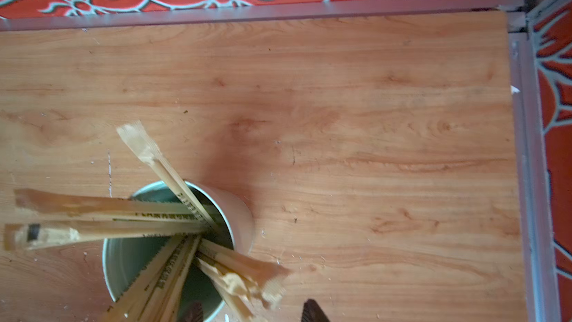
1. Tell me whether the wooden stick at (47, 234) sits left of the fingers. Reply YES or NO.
YES.
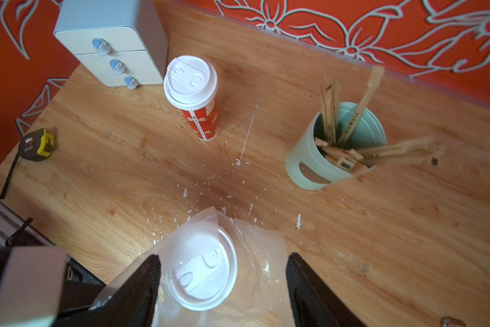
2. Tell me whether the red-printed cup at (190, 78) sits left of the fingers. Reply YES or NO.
YES.
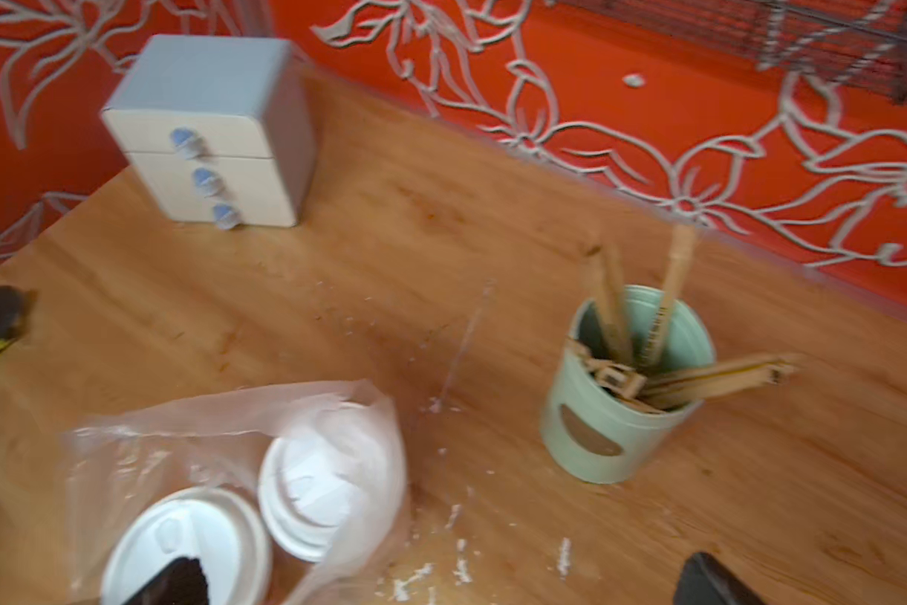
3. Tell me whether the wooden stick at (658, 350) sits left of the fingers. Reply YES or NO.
NO.
